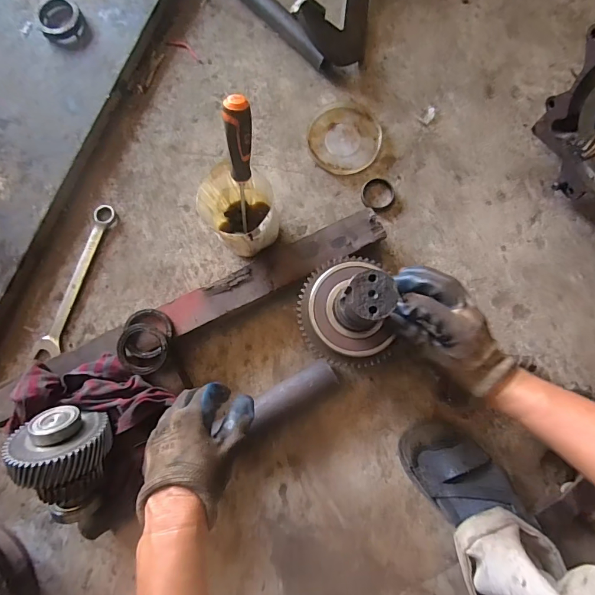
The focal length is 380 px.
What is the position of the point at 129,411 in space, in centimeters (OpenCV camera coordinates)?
(-20.2, 13.7, 45.8)

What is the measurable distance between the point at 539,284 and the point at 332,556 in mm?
493

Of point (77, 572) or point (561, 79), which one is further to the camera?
point (561, 79)

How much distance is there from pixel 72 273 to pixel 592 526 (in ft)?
2.655

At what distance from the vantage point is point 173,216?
23.55 inches

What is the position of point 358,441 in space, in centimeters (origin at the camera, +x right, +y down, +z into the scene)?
(8.6, 20.4, 54.0)

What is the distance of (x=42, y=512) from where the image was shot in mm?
559

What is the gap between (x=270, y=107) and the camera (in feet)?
2.032

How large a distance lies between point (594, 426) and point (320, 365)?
11.82 inches

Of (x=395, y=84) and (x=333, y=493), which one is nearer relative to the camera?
(x=333, y=493)

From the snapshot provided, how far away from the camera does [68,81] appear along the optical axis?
0.598 m

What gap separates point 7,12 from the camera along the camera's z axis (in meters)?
0.617

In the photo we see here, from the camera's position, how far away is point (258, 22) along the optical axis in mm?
643

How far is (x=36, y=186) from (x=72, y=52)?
0.227 metres

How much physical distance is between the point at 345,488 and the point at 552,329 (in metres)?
0.380

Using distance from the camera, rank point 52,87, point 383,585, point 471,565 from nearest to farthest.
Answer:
point 471,565 < point 383,585 < point 52,87

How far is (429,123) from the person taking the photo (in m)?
0.613

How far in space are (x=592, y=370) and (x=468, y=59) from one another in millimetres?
521

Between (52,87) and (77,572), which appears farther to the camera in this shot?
(52,87)

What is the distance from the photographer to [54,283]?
0.583 meters

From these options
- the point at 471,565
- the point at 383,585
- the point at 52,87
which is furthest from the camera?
the point at 52,87

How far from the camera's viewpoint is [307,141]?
611 millimetres

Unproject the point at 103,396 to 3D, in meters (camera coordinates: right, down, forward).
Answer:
(-0.241, 0.123, 0.474)
